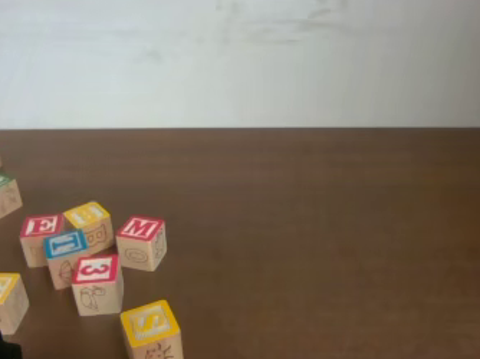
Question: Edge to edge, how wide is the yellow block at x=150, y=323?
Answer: Roughly 2.9 centimeters.

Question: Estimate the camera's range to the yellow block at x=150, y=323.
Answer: Roughly 28.6 centimeters.

